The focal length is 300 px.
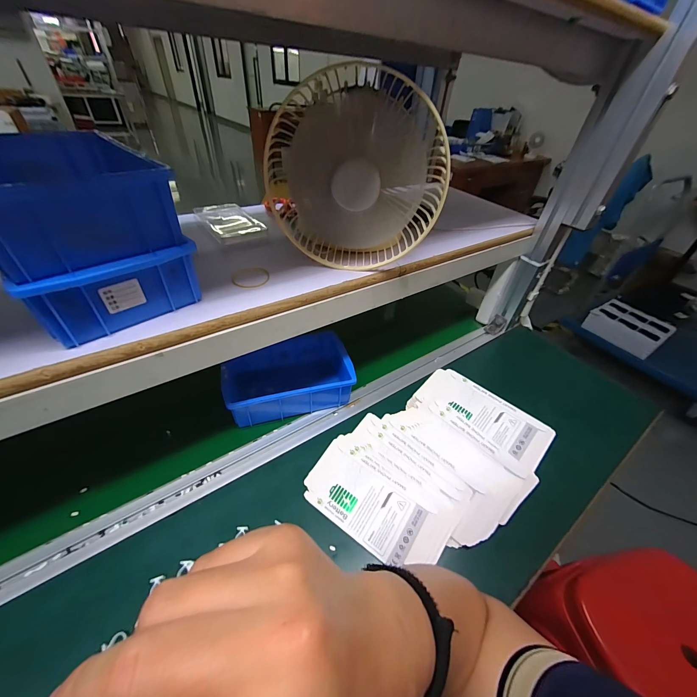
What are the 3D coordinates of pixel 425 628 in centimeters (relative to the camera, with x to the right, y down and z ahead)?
(4.0, 14.7, 15.8)

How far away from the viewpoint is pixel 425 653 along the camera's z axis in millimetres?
147

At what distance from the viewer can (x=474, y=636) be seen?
0.749 ft

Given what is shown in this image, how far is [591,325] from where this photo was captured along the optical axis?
1612 millimetres

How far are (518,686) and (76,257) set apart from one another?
1.407ft

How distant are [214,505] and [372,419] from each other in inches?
9.38

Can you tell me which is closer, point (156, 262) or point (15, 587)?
point (156, 262)

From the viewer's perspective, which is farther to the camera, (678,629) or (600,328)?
(600,328)

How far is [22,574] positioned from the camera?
0.318 metres

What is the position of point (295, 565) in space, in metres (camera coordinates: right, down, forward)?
(-0.019, 0.079, 0.109)

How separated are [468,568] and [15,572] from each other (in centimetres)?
61.0

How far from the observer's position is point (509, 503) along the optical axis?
1.255 ft

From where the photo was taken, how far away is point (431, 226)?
0.355 m

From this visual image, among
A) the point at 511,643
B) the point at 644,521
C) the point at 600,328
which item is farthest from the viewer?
the point at 600,328

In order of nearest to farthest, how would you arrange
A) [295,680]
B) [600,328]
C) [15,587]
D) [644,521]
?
[295,680]
[15,587]
[644,521]
[600,328]

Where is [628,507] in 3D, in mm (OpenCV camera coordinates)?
(757, 431, 814)

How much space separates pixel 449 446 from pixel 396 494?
0.100m

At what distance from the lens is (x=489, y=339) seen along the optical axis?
2.248 feet

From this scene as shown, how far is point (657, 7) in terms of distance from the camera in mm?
353

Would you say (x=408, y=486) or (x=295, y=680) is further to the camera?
(x=408, y=486)

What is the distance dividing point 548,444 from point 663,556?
473 millimetres

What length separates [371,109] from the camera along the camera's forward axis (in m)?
0.314

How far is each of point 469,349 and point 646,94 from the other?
45.0 centimetres
